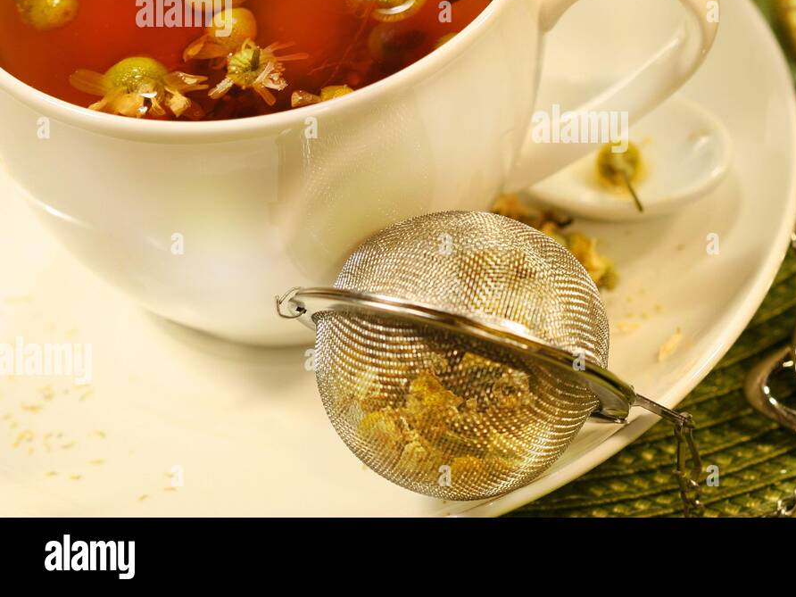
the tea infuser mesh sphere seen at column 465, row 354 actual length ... 63 mm
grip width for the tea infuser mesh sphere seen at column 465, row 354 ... 42 mm
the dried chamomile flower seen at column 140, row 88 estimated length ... 20 mm
